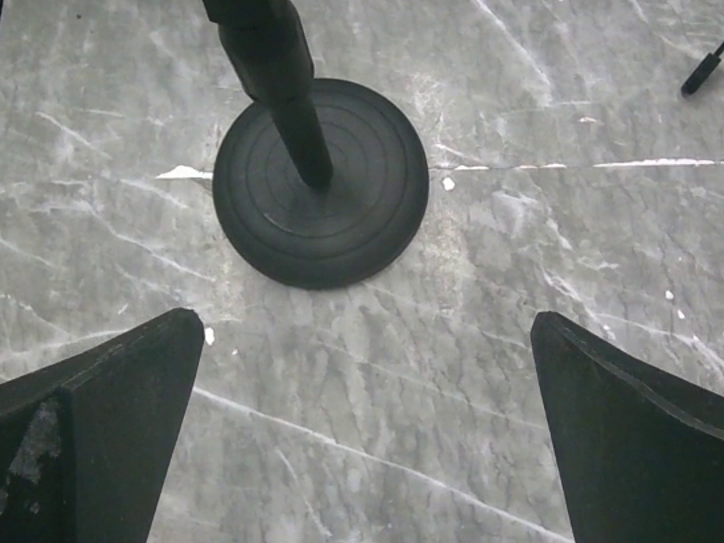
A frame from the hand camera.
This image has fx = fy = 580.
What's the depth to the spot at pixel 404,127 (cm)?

Its depth is about 30 cm.

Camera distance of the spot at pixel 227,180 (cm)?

Somewhere near 30 cm.

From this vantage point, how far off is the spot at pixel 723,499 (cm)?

The spot at pixel 723,499 sits about 6 cm away.

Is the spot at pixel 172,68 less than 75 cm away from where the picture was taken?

Yes

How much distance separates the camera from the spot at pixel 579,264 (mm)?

Looks like 284 mm.

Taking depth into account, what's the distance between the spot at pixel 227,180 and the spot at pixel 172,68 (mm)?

Estimated: 79 mm.

